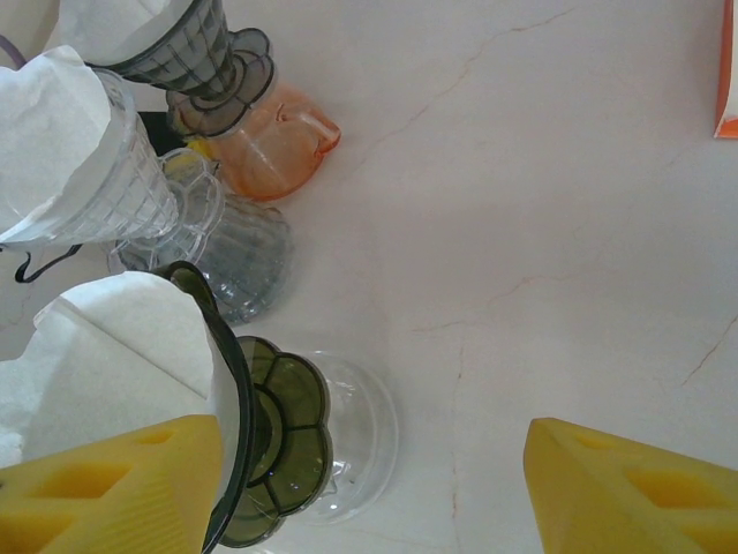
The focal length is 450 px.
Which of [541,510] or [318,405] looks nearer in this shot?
[541,510]

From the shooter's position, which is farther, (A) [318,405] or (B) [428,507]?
(B) [428,507]

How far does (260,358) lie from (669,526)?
0.656 ft

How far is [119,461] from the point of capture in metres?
0.071

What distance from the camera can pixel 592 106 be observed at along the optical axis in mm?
317

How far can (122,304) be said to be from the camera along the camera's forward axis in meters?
0.165

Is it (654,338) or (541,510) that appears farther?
(654,338)

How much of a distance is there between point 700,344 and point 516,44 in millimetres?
255

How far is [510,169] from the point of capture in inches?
12.76

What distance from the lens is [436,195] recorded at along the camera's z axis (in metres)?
0.339

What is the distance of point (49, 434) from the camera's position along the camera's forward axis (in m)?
0.159

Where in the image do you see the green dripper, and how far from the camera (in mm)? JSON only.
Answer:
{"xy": [271, 450], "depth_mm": 212}

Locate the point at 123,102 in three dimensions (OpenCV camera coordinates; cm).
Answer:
(-12.5, -9.0, 23.0)

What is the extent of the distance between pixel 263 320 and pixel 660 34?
356 mm

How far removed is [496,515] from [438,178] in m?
0.229

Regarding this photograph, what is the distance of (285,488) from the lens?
0.204m

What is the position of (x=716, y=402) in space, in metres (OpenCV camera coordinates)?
(0.186, 0.067, 0.239)

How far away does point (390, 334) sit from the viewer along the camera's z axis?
0.317 meters
